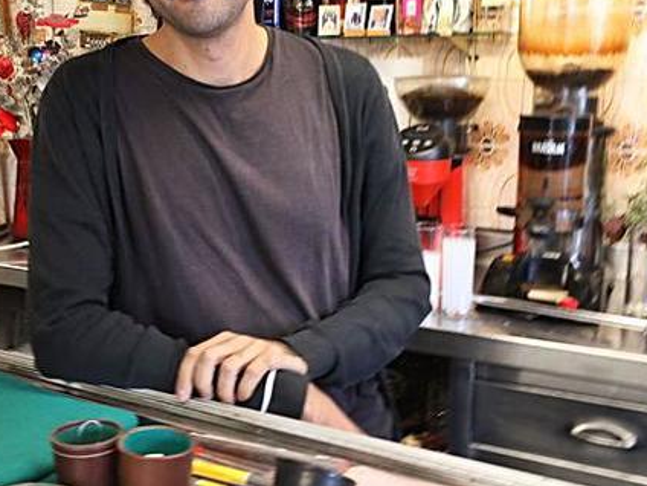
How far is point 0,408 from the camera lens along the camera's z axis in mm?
976

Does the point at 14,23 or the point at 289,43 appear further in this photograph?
the point at 14,23

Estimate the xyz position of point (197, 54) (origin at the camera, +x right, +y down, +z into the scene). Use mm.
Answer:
(-208, -311, 1374)

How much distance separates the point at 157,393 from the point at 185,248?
31 centimetres

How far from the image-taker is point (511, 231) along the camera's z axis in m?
2.42

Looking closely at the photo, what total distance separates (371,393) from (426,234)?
26.0 inches

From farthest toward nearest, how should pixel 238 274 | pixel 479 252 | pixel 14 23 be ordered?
pixel 14 23
pixel 479 252
pixel 238 274

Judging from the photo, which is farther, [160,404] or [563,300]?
[563,300]

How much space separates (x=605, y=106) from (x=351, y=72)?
3.55 ft

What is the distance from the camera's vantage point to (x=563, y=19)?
211 cm

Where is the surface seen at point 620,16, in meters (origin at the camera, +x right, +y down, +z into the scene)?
(0.69, -0.54, 2.10)

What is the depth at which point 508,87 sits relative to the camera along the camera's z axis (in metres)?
2.38

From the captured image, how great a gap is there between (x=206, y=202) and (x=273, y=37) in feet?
1.07

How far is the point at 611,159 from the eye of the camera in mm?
2325

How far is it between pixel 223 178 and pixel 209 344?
0.32 meters

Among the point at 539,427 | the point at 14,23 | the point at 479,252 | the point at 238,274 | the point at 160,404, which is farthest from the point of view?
the point at 14,23

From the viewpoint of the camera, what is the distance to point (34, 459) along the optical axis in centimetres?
85

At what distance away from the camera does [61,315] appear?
1.25 meters

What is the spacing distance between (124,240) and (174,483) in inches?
24.9

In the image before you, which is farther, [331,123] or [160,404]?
[331,123]

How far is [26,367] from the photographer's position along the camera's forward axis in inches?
45.3

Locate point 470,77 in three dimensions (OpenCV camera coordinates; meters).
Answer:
(0.39, -0.45, 2.36)

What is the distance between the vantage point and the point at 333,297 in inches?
56.5
